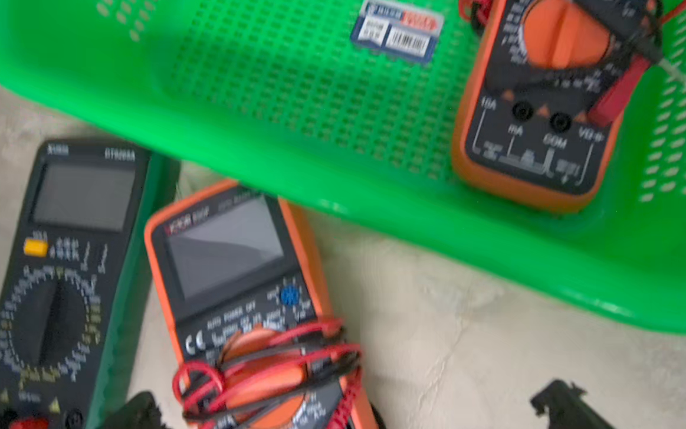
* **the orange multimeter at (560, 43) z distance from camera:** 19.2 cm
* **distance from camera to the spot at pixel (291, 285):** 19.8 cm
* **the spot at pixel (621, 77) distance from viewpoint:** 18.5 cm
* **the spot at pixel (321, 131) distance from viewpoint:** 25.0 cm
